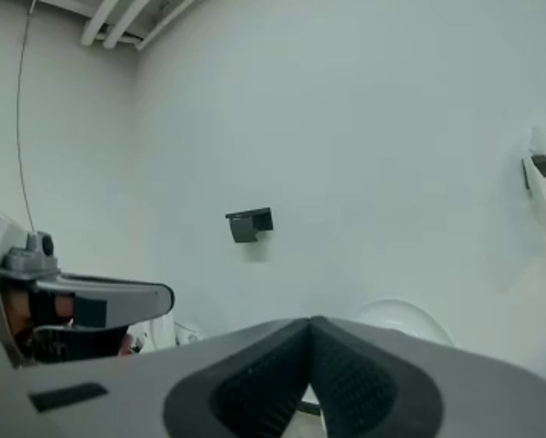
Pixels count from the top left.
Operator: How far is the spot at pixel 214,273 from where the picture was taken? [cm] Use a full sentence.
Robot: The estimated depth of the spot at pixel 214,273 from the camera is 127.5 centimeters.
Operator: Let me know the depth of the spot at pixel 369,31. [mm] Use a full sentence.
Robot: Relative to the camera, the spot at pixel 369,31 sits at a depth of 672 millimeters.
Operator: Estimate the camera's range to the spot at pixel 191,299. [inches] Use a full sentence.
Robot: Measured from the camera, the spot at pixel 191,299 is 56.4 inches away.
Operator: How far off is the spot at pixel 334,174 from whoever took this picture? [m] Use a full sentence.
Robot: Relative to the camera, the spot at pixel 334,174 sits at a depth of 0.833 meters.
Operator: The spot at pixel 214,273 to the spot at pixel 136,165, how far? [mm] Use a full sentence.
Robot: The direct distance between the spot at pixel 214,273 and the spot at pixel 136,165 works out to 1105 millimeters.
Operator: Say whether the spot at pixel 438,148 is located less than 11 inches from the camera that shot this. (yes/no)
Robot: No.
